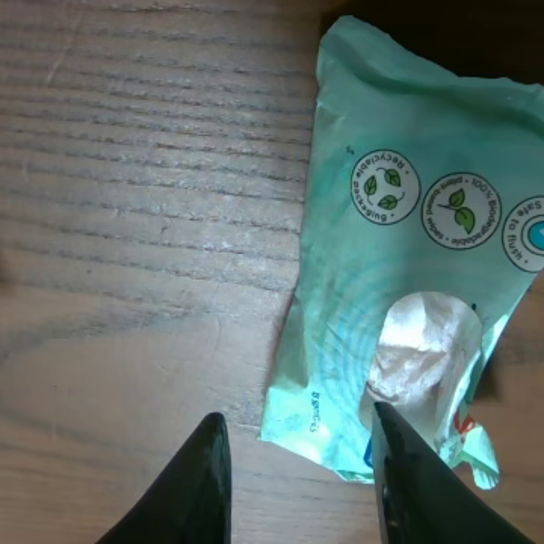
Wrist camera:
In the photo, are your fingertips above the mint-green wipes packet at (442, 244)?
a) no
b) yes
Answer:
a
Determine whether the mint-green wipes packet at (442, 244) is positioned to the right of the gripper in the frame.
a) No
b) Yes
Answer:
b
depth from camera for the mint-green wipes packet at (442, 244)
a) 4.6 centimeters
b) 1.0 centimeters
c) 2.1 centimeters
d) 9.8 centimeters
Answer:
d
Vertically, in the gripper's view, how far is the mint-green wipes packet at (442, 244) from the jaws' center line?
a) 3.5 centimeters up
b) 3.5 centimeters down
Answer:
a
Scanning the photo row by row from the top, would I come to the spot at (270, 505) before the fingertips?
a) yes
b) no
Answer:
b
